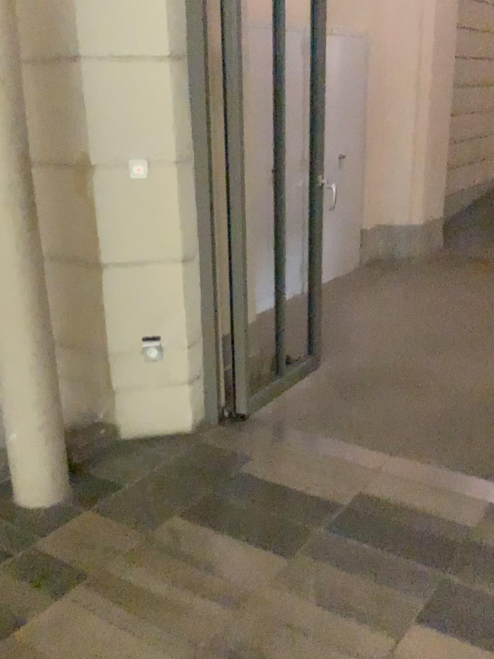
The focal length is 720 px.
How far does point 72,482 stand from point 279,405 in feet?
3.83

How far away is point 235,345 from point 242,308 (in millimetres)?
197

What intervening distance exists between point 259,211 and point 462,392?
4.77ft

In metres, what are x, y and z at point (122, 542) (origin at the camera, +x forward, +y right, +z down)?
(2.51, -0.44, 0.75)

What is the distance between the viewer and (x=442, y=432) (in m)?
3.30

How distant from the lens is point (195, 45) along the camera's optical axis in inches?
115

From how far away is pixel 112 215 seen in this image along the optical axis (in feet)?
9.68

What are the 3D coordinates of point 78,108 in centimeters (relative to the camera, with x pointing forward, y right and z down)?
(287, -66, -87)

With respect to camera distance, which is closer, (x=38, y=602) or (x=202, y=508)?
(x=38, y=602)

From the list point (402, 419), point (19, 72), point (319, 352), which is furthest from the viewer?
point (319, 352)

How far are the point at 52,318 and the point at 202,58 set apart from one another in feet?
4.23

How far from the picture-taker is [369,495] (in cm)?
277

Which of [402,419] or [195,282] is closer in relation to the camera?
[195,282]

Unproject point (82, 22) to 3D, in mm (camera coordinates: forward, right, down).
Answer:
(2736, -617, -1152)

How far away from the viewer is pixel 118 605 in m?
2.19

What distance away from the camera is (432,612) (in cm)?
213

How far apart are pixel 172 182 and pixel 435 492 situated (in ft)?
5.38

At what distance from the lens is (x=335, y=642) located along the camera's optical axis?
79.7 inches

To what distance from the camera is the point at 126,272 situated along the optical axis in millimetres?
3034

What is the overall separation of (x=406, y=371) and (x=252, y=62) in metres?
2.12

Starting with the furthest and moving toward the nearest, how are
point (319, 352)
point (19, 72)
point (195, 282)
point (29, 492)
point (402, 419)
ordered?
1. point (319, 352)
2. point (402, 419)
3. point (195, 282)
4. point (29, 492)
5. point (19, 72)

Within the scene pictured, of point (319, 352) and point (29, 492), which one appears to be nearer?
point (29, 492)

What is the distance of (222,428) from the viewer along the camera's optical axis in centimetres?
338
